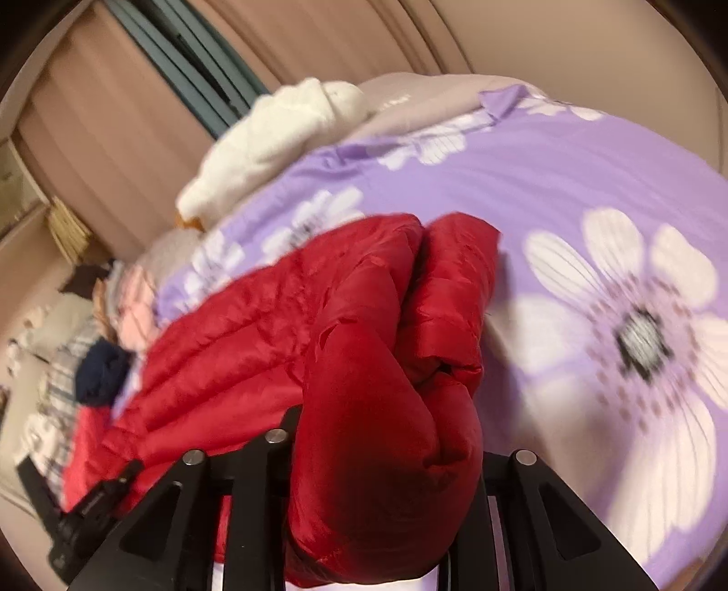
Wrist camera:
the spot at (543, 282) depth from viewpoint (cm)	16.9
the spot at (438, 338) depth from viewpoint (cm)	9.9
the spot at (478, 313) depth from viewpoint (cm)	11.3
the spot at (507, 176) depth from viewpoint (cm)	25.5
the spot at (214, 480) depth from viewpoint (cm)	6.2
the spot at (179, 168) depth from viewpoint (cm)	105.1
